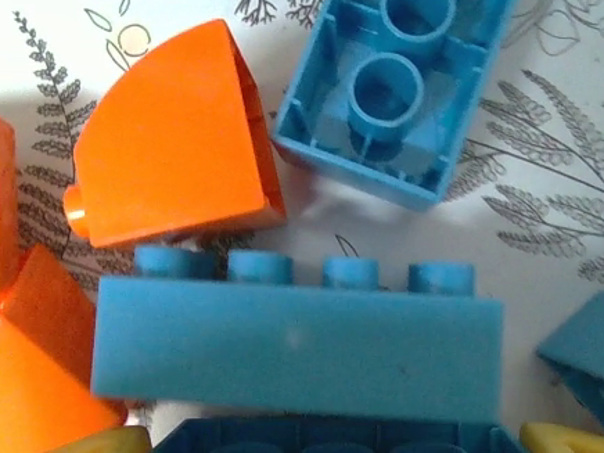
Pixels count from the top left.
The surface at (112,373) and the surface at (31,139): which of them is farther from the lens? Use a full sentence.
For the surface at (112,373) versus the surface at (31,139), the deeper object is the surface at (31,139).
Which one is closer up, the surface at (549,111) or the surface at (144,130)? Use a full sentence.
Between the surface at (549,111) and the surface at (144,130), the one that comes first in depth is the surface at (144,130).
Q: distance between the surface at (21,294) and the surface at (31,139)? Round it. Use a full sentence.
Measured point to point, the surface at (21,294) and the surface at (31,139) are 0.04 m apart.
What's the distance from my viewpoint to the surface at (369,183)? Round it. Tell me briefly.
The surface at (369,183) is at a depth of 0.10 m.
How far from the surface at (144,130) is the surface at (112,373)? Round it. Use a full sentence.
From the surface at (112,373) to the surface at (144,130) it is 0.04 m.
